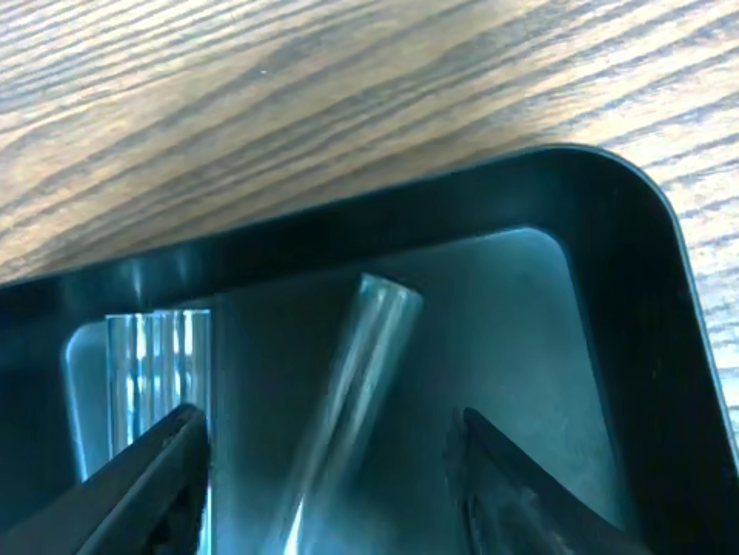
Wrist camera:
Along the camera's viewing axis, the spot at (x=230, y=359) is 15.5 cm out.
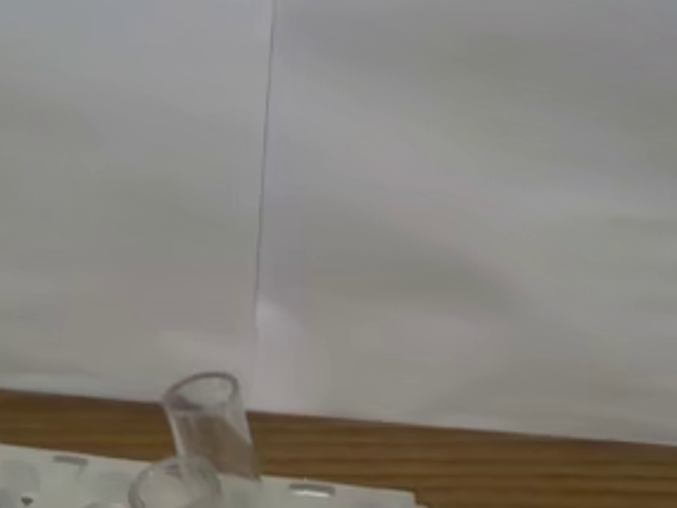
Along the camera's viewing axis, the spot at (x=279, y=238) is 32.5 cm out.
